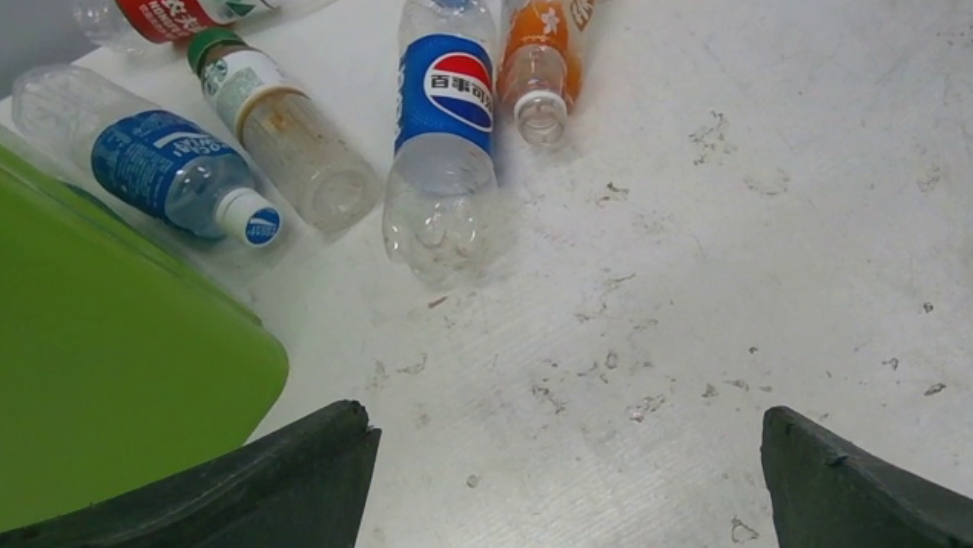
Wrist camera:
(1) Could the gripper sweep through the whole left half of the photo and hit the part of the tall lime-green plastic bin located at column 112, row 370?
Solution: Yes.
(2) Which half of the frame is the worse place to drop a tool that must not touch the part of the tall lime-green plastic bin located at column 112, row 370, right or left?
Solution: Left.
